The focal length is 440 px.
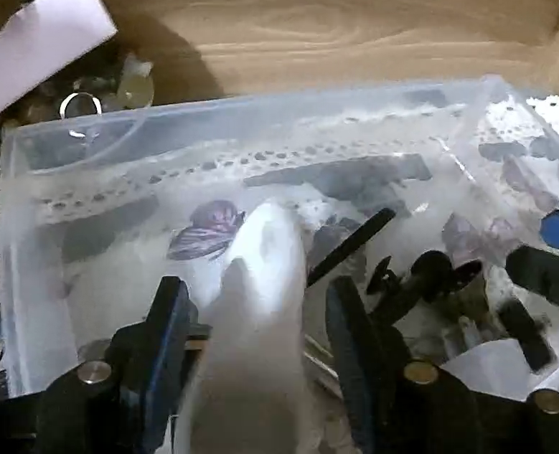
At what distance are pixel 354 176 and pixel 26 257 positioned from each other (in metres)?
0.191

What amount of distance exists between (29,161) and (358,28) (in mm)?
252

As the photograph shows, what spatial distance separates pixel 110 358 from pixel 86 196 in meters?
0.122

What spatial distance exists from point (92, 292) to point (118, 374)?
0.378 ft

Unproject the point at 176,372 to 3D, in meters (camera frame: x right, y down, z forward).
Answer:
(-0.023, 0.033, 0.094)

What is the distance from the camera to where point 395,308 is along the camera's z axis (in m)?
0.192

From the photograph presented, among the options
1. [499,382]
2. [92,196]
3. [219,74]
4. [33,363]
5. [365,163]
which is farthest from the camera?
[219,74]

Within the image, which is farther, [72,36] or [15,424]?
[72,36]

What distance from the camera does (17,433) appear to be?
2.63 inches

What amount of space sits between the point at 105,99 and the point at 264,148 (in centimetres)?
9.5

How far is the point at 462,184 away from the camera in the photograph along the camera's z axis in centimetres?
27.6

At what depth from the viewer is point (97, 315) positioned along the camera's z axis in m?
0.177

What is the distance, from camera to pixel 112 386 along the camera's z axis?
7.6 centimetres

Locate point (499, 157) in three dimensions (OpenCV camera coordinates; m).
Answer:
(0.166, -0.048, 0.299)

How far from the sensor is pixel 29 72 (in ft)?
0.530

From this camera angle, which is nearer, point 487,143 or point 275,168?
point 275,168

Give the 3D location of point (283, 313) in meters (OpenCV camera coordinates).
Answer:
(0.001, 0.026, 0.132)

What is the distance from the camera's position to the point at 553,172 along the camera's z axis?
302mm

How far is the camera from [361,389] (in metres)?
0.084

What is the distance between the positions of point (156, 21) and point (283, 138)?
0.108 metres

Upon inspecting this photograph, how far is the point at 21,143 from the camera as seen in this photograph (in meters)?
0.137

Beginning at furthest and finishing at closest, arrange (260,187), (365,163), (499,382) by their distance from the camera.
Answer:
1. (365,163)
2. (260,187)
3. (499,382)
